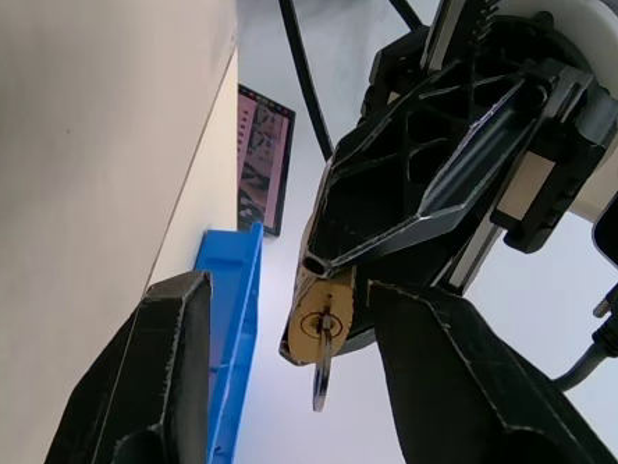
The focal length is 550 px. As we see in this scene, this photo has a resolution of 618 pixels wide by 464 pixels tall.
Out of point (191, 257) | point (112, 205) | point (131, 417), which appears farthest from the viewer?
point (191, 257)

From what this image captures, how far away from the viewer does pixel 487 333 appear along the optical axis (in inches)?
3.12

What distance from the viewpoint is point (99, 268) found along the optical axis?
0.967ft

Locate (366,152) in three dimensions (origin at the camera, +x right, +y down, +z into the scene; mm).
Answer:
(10, -15, 105)

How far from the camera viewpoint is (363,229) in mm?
98

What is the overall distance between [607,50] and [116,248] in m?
0.260

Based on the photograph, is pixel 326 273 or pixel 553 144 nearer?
pixel 326 273

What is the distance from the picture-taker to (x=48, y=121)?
0.706 feet

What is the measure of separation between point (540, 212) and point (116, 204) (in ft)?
0.773

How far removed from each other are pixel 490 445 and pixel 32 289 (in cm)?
20.8

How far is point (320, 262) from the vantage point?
9.4 centimetres

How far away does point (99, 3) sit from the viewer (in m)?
0.245

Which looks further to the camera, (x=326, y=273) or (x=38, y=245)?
(x=38, y=245)

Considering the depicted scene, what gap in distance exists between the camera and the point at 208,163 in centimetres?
56.0

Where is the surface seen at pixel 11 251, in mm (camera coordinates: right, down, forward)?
(-113, 7, 201)

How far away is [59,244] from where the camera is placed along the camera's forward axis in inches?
9.49

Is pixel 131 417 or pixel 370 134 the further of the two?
pixel 370 134

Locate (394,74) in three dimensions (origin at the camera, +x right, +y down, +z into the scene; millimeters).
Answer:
(20, -38, 140)

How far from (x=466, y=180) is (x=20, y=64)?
162 mm

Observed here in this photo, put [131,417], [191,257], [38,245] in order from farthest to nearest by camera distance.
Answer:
[191,257], [38,245], [131,417]

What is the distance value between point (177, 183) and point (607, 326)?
1.142 ft

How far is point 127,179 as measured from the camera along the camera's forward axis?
319 millimetres

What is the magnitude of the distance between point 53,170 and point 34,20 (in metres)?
0.060
